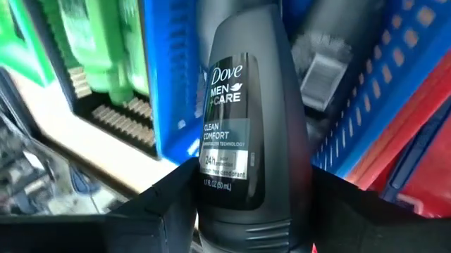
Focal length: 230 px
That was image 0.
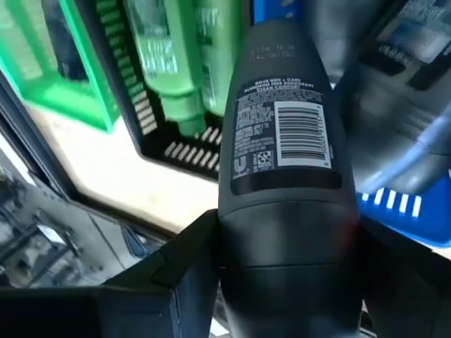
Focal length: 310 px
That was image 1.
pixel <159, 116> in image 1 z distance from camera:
24.8 centimeters
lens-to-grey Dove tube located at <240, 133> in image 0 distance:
7.2 centimeters
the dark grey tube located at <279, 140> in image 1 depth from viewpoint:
8.5 centimeters
